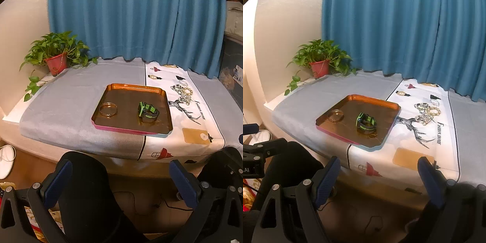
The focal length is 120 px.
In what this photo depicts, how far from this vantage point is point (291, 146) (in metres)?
0.341

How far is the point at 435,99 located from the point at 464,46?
432 millimetres

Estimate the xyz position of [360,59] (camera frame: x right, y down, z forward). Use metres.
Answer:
(-0.042, -0.484, 0.860)

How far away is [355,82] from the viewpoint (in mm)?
717

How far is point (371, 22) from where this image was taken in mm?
613

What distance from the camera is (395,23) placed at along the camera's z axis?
555 mm

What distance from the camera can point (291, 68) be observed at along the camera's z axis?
707 millimetres

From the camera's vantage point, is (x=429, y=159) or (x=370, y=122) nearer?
(x=429, y=159)

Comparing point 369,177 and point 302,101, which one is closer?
point 369,177

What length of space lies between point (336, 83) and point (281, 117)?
1.297ft

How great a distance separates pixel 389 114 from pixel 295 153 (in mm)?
361

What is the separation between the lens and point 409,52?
0.619 meters

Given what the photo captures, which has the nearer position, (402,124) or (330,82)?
(402,124)

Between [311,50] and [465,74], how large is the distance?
0.972 metres

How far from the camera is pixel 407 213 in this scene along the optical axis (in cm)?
54.0

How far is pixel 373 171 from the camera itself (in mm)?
329

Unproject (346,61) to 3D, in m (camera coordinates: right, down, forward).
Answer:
(-0.152, -0.470, 0.859)

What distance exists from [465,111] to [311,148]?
75.4 cm

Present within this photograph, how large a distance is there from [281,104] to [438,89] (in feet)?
3.096

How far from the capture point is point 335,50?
718 millimetres

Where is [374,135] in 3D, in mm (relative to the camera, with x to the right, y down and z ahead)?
(30, 45, 369)

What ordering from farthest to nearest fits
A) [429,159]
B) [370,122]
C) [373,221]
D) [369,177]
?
[373,221], [370,122], [369,177], [429,159]

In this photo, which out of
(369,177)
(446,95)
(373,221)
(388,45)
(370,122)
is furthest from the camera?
(388,45)
